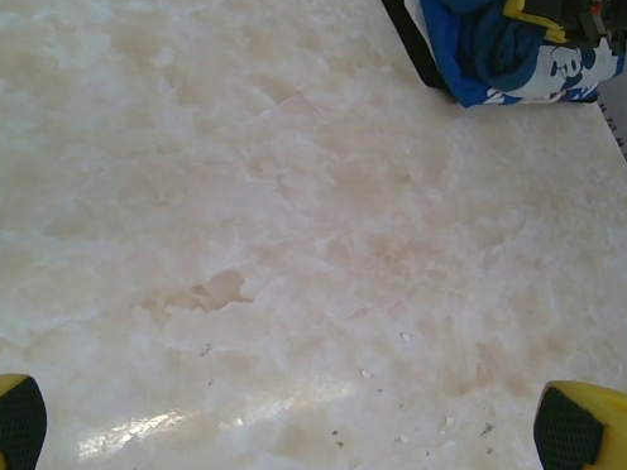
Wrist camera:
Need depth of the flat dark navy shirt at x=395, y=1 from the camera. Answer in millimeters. Maybe 570 mm.
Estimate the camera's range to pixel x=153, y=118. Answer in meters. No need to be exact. Maybe 0.38 m.
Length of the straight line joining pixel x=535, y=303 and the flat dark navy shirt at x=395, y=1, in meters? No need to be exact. Close to 0.36 m.
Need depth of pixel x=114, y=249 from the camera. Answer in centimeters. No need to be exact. 33 cm from the camera.
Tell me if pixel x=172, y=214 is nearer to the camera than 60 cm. yep
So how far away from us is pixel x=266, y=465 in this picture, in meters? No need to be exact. About 0.33 m.
